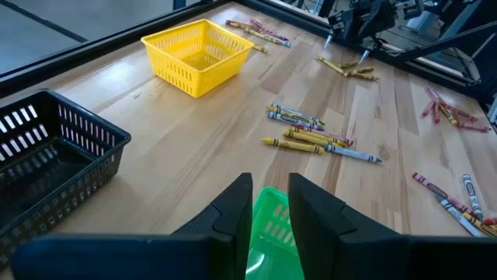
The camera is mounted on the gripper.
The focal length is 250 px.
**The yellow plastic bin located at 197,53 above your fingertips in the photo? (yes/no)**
Yes.

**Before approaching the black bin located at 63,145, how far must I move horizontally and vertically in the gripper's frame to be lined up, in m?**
Left: 0.213 metres / down: 0.040 metres.

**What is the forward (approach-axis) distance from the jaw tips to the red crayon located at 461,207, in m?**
About 0.198 metres.

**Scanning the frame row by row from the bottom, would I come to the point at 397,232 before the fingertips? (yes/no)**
Yes.

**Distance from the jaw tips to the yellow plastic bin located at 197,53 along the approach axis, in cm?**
About 40.0 centimetres.

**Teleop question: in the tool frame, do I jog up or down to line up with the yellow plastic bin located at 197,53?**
Up.

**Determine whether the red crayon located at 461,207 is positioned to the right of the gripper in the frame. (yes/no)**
Yes.

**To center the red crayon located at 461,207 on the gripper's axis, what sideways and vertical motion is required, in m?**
Right: 0.283 metres / down: 0.147 metres.

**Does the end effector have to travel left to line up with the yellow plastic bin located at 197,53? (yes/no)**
Yes.

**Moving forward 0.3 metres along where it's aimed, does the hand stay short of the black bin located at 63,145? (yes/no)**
No.

